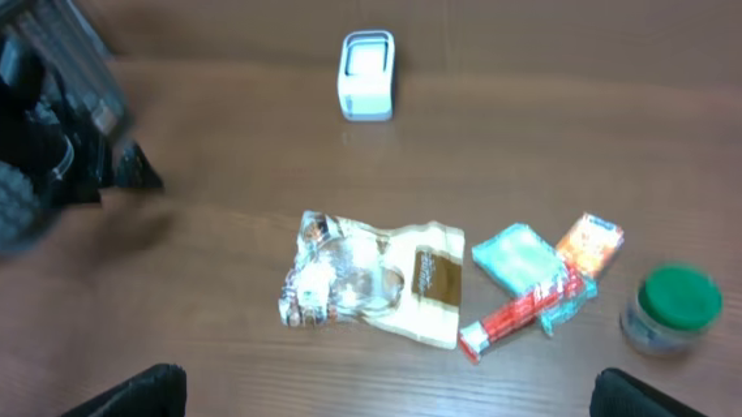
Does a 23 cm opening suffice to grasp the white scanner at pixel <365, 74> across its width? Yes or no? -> yes
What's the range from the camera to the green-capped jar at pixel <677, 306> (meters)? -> Its depth is about 0.390 m.
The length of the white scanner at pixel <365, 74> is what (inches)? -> I'd put the white scanner at pixel <365, 74> at 5.9 in.
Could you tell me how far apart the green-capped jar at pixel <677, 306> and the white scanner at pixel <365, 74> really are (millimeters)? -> Roughly 545 mm.
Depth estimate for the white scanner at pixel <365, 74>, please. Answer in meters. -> Estimated at 0.696 m.
